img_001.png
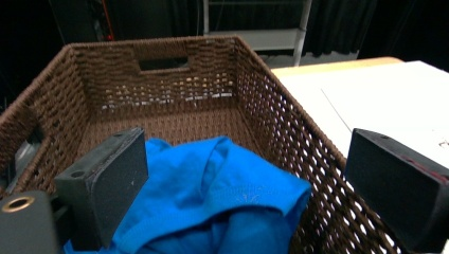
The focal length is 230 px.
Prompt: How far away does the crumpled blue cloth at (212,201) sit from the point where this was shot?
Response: It's 16.8 centimetres away.

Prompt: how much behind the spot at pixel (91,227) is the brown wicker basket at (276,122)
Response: 20.4 centimetres farther.

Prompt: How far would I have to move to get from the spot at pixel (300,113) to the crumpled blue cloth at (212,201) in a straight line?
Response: Straight line: 11.4 centimetres.

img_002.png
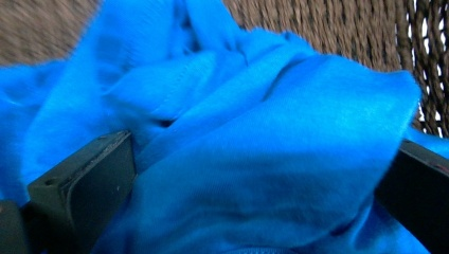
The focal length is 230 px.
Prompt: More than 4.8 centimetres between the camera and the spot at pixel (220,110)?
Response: yes

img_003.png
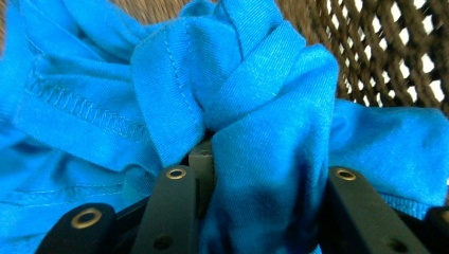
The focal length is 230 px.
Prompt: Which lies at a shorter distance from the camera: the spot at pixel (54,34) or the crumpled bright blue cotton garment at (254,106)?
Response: That's the crumpled bright blue cotton garment at (254,106).

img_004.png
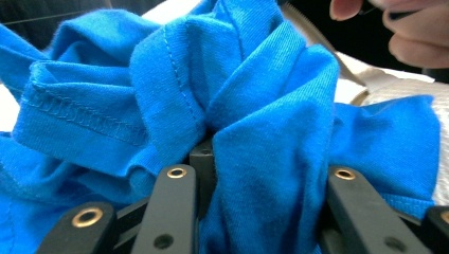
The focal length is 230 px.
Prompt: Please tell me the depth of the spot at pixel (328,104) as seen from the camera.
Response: 6.9 centimetres or so.

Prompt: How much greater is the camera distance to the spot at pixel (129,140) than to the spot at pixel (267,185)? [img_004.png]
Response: 3.4 centimetres farther.

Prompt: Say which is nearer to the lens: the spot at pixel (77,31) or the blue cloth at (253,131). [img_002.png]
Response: The blue cloth at (253,131), I think.

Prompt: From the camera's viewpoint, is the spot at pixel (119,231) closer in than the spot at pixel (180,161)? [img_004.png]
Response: yes

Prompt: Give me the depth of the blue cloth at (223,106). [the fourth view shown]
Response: Looks like 7.9 centimetres.

